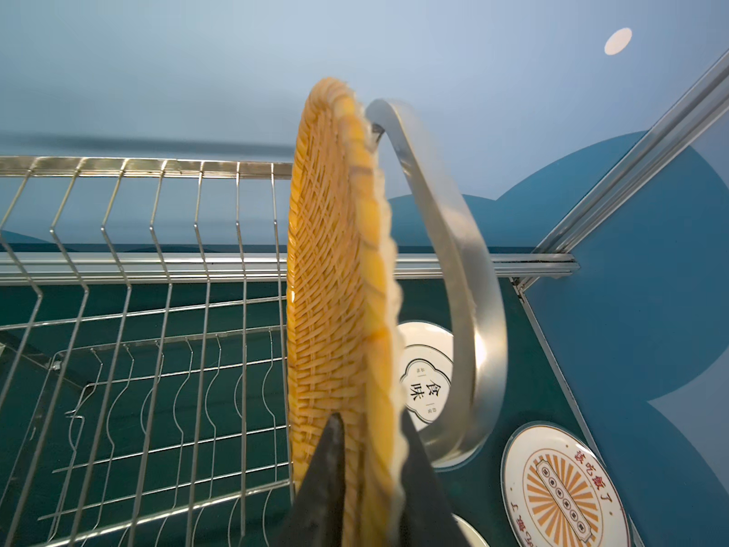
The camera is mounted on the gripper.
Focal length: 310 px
**Question:** In this picture, how far from the camera is the surface at 86,118? Tell me briefly.
**Answer:** Around 29.4 cm.

**Question:** I'd like the distance from the camera to the surface at 558,310. Tell me briefly.
**Answer:** Maybe 60.2 cm.

**Question:** Work out how far the surface at 586,305 is from the camera's viewpoint. Tell me briefly.
**Answer:** That's 54.5 cm.

**Question:** Find the depth of the surface at 289,262. Tell me briefly.
**Answer:** I'd say 20.1 cm.

**Question:** The surface at 21,143 is how far from the camera? Tell me briefly.
**Answer:** The depth is 30.2 cm.

**Question:** Which one's further back, the surface at 106,128 or the surface at 672,260? Tell me briefly.
**Answer:** The surface at 672,260, I'd say.

